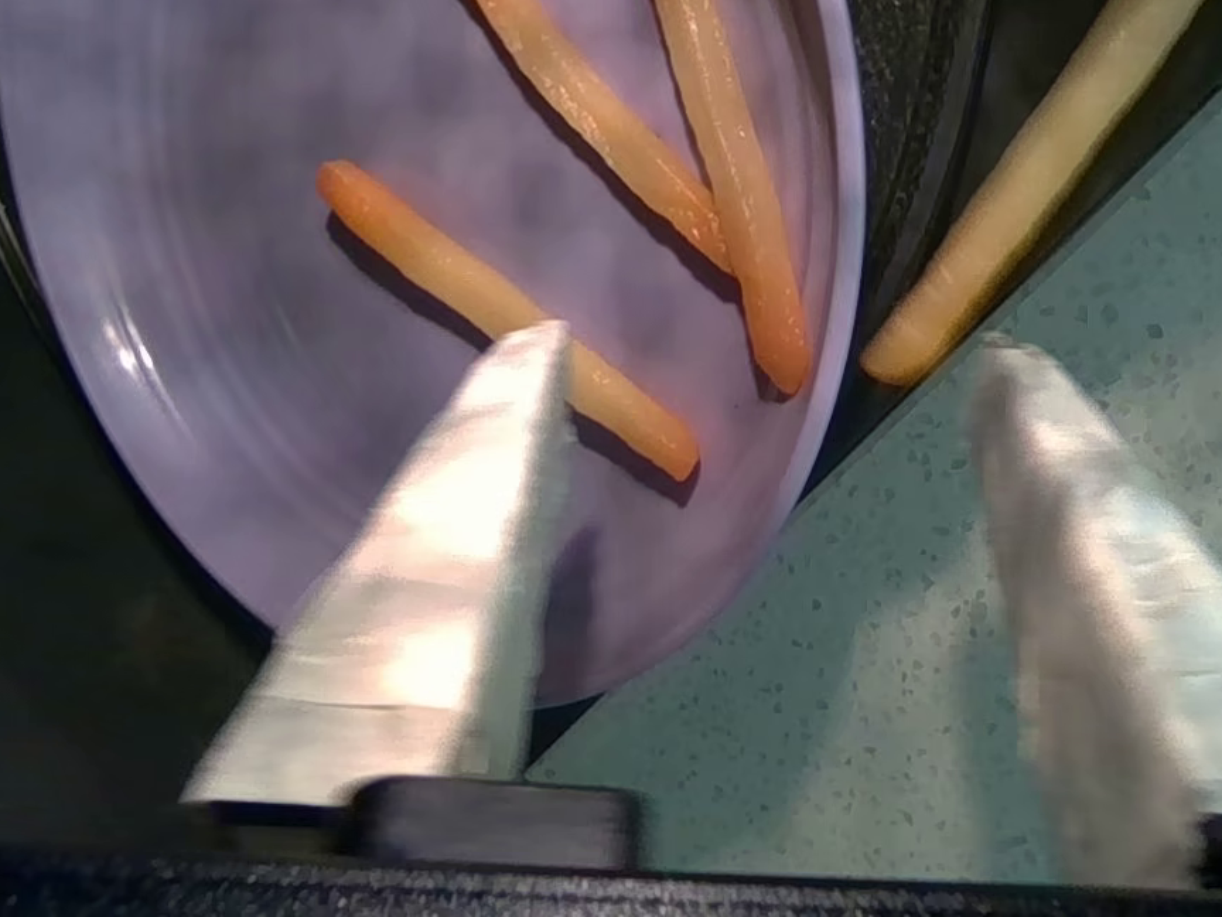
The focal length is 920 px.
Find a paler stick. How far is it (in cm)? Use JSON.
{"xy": [1061, 137], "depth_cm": 12.8}
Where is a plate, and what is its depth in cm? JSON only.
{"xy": [197, 252], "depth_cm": 21.8}
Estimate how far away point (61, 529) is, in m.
0.255
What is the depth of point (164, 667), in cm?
25.0
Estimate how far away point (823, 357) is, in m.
0.128
